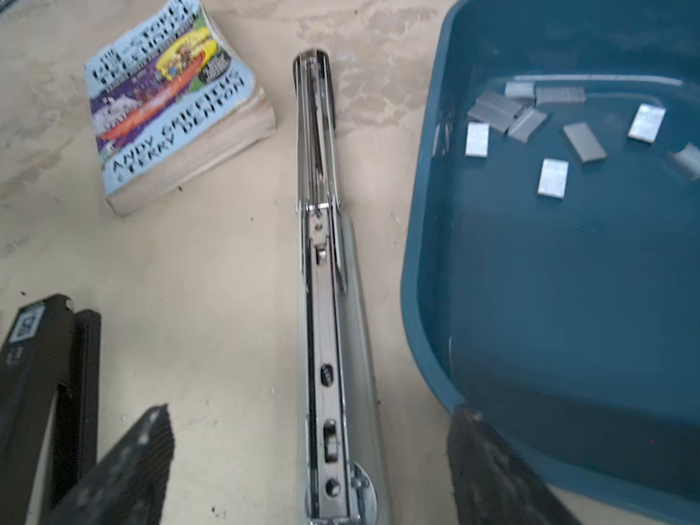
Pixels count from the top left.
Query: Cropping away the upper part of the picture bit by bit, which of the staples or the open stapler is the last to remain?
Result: the open stapler
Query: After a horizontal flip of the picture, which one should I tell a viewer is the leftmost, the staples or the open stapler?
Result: the staples
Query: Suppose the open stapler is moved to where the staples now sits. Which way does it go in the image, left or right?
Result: right
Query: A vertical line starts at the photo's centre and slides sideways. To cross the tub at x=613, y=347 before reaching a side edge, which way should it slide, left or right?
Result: right
